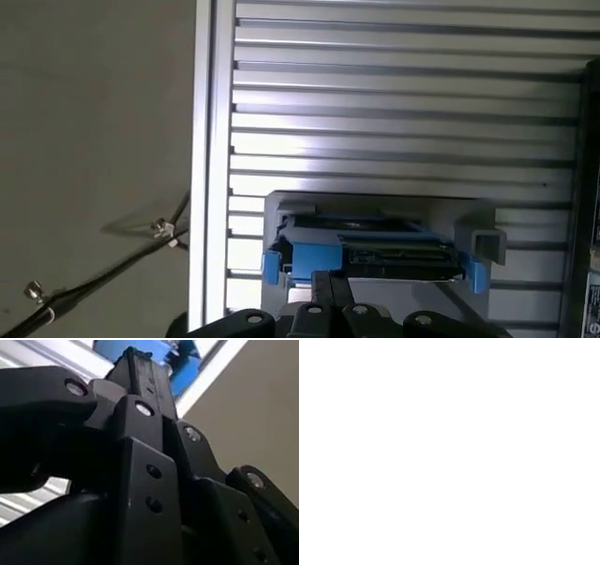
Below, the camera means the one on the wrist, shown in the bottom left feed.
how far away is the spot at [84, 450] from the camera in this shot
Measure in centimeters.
The depth is 11.4 centimeters.
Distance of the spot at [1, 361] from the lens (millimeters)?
Around 365 millimeters.
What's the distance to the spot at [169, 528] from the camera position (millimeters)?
About 84 millimeters from the camera.
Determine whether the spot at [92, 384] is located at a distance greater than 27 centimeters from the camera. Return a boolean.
False
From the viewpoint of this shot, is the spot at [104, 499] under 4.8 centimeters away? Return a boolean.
False
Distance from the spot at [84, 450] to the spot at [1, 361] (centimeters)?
My estimate is 28.2 centimeters.
